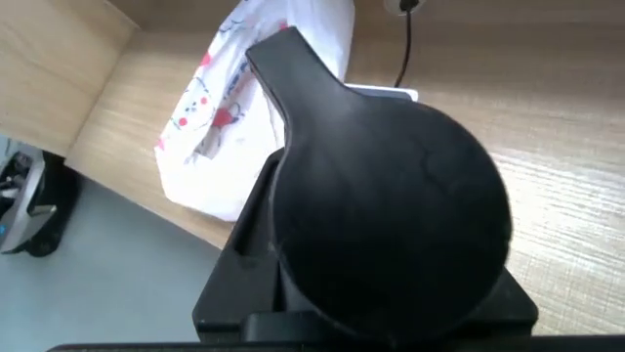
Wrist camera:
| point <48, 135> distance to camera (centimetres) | 63.1 |
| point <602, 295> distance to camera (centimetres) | 25.4 |
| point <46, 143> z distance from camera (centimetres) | 63.3 |
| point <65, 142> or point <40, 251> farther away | point <40, 251> |
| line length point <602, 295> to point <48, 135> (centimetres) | 86.1 |
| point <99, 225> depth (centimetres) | 165.6 |
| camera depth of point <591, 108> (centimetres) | 29.8 |
